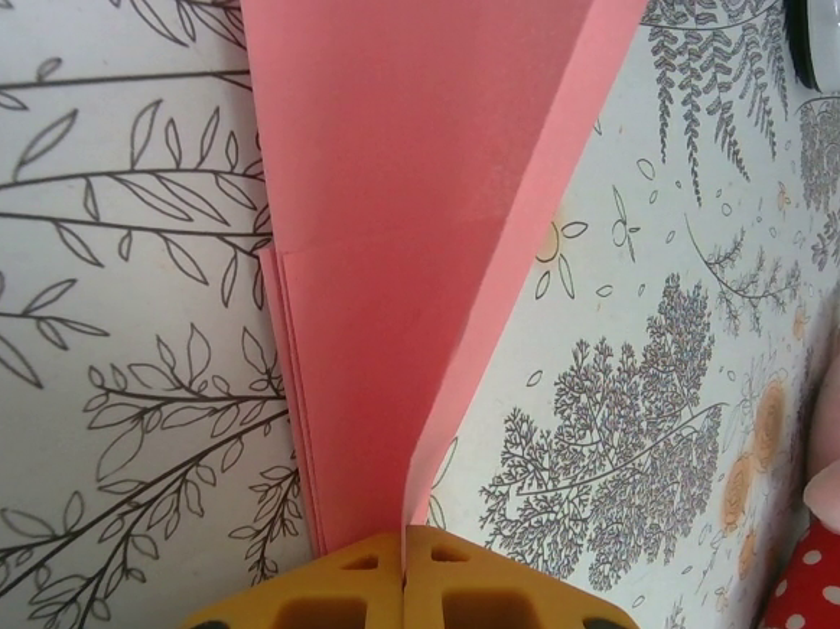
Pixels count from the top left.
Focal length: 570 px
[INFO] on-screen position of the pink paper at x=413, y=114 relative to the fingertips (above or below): above
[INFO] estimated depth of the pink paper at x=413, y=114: 7.7 centimetres
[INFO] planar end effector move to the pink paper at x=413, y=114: 0.1 centimetres to the right / 6.7 centimetres up
